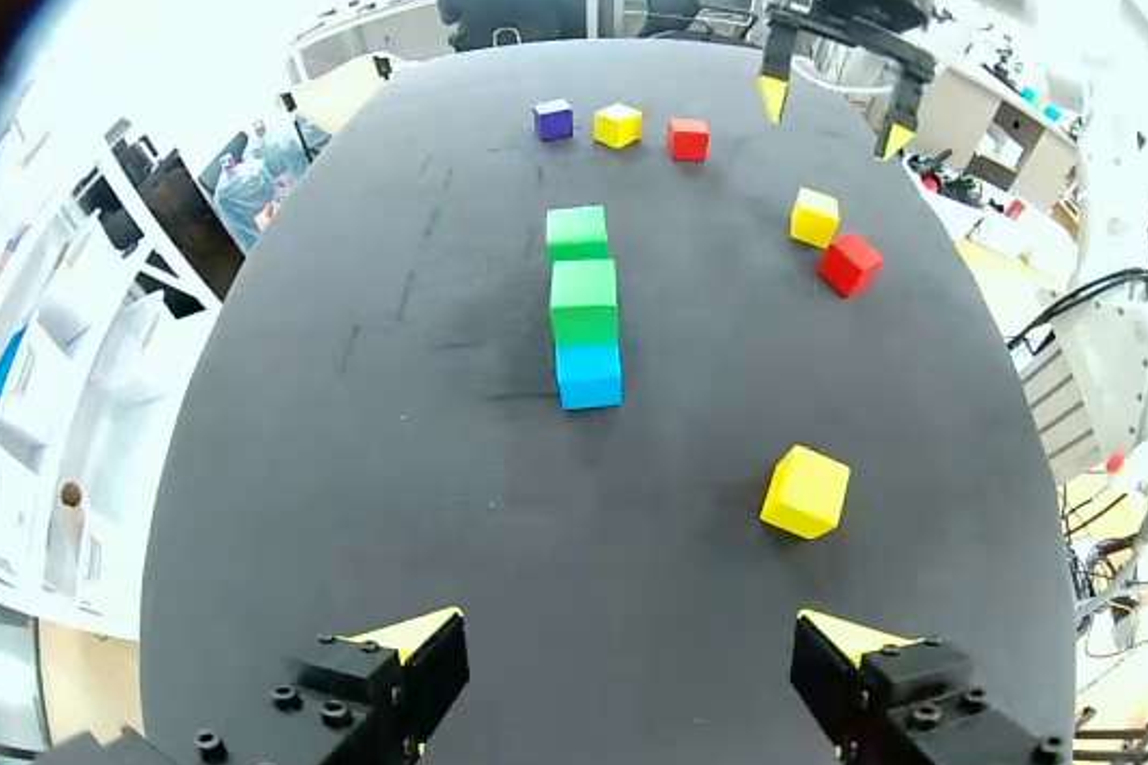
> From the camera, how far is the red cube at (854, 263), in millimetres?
251 mm.
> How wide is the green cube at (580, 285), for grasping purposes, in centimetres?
2.9 cm.
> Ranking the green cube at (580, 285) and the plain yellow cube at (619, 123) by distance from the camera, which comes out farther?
The plain yellow cube.
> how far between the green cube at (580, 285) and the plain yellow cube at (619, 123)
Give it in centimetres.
23.6 cm.
